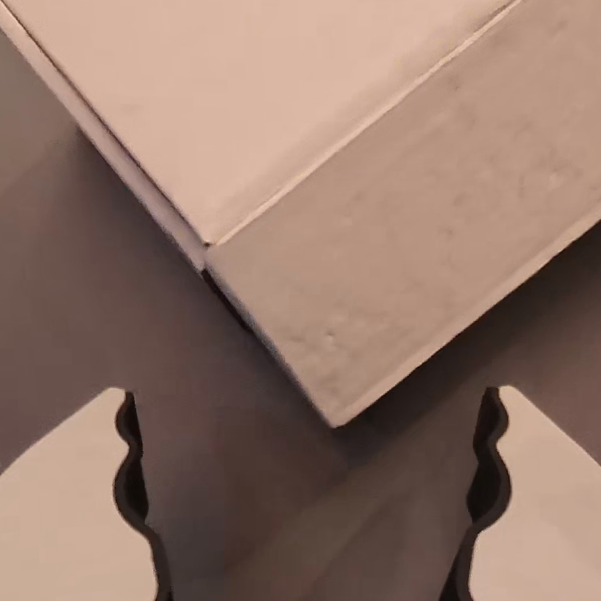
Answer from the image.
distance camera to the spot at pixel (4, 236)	19.9 centimetres
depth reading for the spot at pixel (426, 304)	12.9 centimetres
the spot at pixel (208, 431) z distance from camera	16.6 centimetres
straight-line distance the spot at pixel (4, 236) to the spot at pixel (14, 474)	13.0 centimetres
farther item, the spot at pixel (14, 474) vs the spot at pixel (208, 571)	the spot at pixel (208, 571)
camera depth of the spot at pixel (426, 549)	14.5 centimetres
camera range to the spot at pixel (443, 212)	12.8 centimetres
